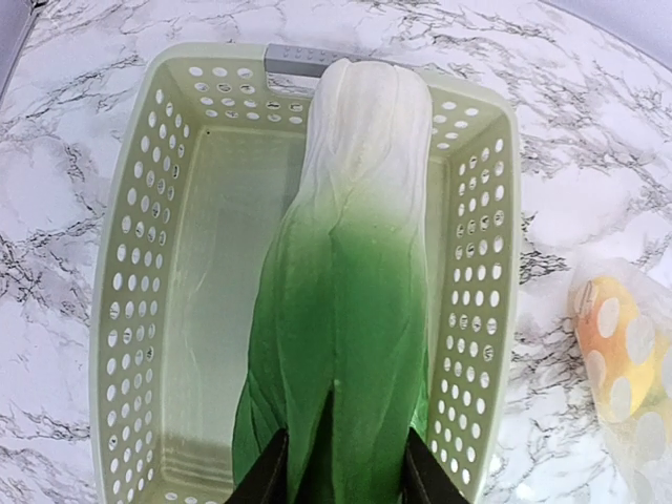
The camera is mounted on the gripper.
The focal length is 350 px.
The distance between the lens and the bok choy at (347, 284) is 88 mm.
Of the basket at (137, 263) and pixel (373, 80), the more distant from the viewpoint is the basket at (137, 263).
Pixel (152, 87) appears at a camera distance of 157 mm.
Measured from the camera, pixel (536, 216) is 266 mm away.
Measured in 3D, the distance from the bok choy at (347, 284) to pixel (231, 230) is 165 mm.
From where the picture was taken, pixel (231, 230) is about 233 mm away.
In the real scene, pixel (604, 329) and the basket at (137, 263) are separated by 305 mm, point to point.
